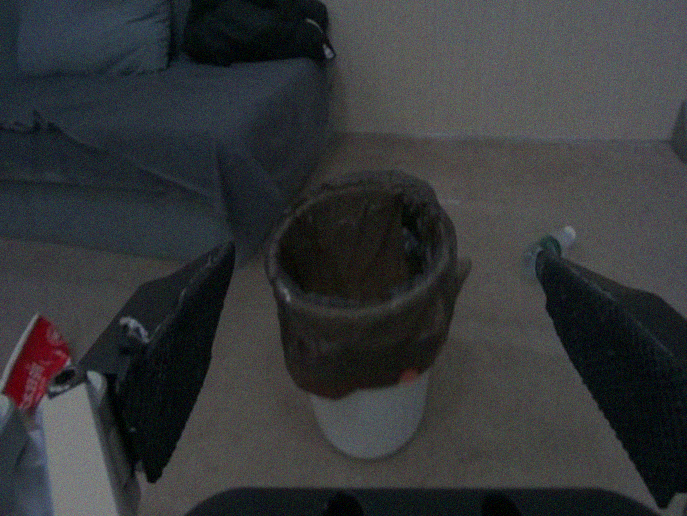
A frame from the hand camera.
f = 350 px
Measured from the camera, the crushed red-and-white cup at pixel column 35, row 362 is 0.687 m away.
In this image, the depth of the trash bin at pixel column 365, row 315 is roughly 0.390 m.
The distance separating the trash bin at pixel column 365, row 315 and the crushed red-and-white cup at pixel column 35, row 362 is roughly 0.702 m.
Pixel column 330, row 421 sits 0.523 m from the camera.
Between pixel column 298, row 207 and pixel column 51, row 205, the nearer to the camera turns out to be pixel column 298, row 207.
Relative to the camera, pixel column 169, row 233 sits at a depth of 0.912 m.
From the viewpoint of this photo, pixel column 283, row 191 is 0.998 m away.
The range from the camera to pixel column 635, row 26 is 1.058 m.
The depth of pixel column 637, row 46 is 1.078 m.
